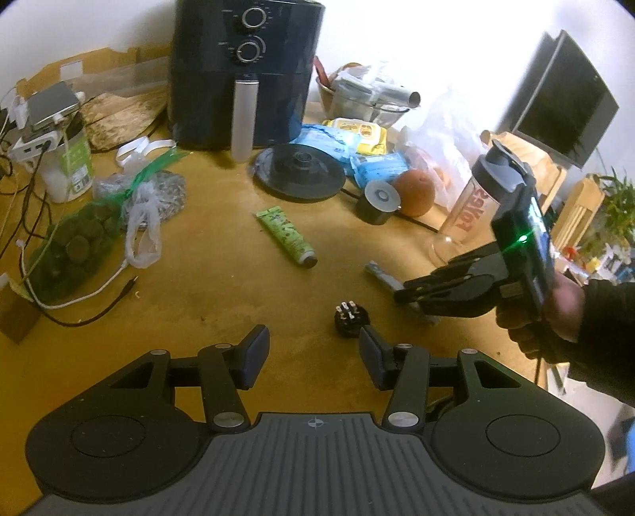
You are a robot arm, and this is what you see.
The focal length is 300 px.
Report the point-to-point distance between the bar located at (379, 274) and the small black roll located at (377, 203). Give it in m. No need to be exact.
=> 0.10
Can you tell how far the small black roll is from the camera (m)? No need to be exact.
=> 0.37
Does a 0.09 m opening suffice to grasp the small black roll across its width? (yes/no)
=> Yes
depth from camera for the black air fryer
Give it in m. No need to be exact.
=> 0.33
Estimate how far the green tube located at (286, 238) lies from the black air fryer located at (246, 72) in the physical scene. Give it in m. No need to be exact.
=> 0.24
